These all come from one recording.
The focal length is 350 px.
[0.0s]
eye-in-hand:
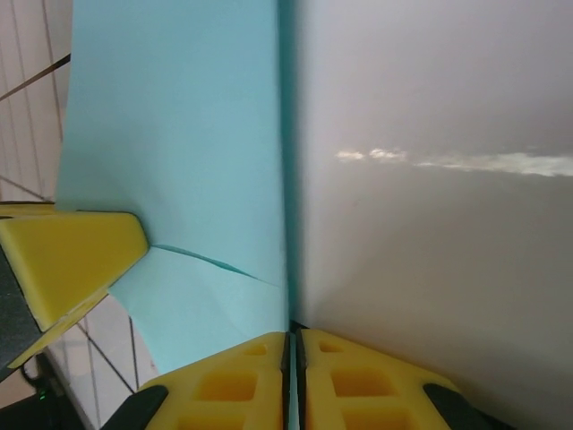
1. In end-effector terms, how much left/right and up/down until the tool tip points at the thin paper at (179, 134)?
That's 38 mm to the left and 44 mm up.
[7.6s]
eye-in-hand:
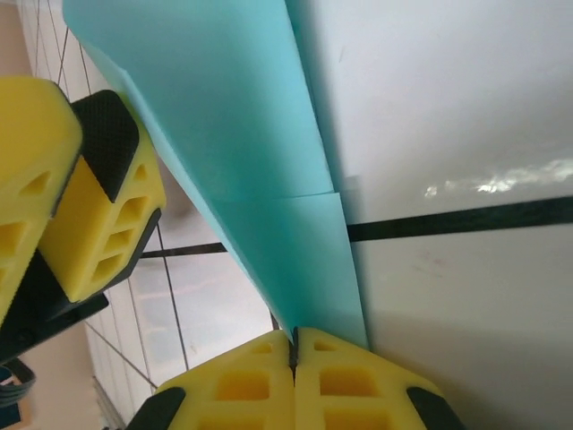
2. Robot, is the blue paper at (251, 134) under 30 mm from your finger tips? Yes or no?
No
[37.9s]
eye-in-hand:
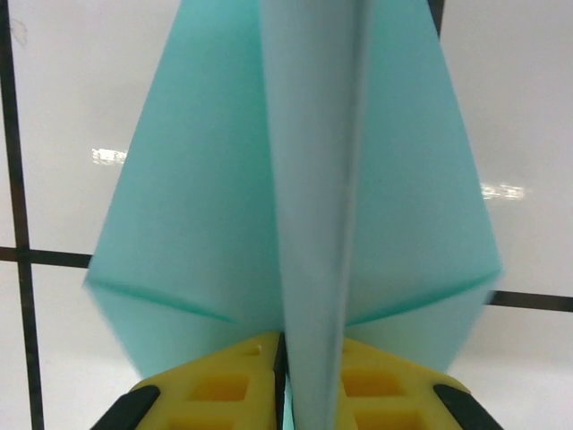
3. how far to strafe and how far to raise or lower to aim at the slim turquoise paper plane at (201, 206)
I'd say 23 mm to the left and 36 mm up.
